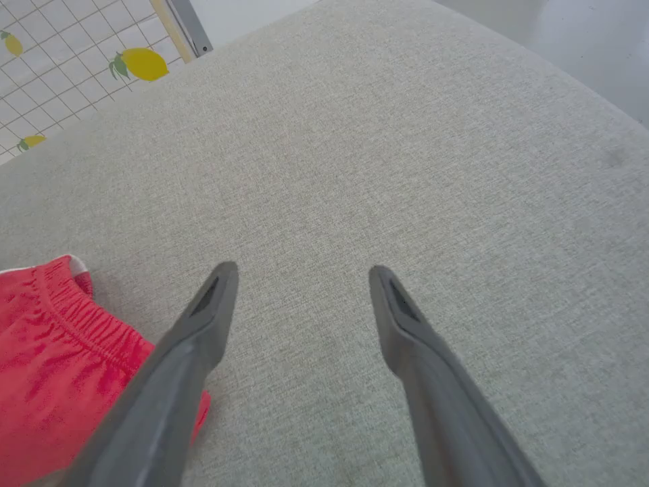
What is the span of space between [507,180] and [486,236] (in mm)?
39

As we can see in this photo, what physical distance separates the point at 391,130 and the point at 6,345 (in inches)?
9.64

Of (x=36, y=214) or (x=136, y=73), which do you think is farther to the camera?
(x=136, y=73)

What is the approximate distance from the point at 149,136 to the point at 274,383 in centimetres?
23.1

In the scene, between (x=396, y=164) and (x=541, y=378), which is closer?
(x=541, y=378)

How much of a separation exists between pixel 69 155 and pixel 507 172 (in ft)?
1.166

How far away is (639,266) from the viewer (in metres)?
0.160

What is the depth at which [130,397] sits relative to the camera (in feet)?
0.197

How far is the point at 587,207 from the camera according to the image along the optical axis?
0.584 ft

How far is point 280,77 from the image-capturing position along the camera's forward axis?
0.279m

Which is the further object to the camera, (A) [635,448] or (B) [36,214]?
(B) [36,214]

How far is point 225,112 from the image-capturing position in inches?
10.45

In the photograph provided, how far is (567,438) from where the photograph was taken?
13.2 centimetres

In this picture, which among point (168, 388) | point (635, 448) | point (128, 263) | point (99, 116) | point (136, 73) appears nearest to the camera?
point (168, 388)

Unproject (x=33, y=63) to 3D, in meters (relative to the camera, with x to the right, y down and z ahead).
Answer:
(-0.608, -0.378, 0.625)

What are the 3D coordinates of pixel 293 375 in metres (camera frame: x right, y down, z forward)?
(-0.014, 0.061, 0.155)

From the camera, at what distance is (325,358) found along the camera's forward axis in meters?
0.157

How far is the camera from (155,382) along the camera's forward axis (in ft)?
0.209

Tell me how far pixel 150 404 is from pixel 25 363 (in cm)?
13.7

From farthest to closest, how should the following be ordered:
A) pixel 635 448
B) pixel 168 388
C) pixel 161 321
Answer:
1. pixel 161 321
2. pixel 635 448
3. pixel 168 388

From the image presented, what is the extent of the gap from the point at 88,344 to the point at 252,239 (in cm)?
9.7

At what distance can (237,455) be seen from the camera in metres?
0.143

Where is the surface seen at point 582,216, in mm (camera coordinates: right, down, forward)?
(127, -13, 175)
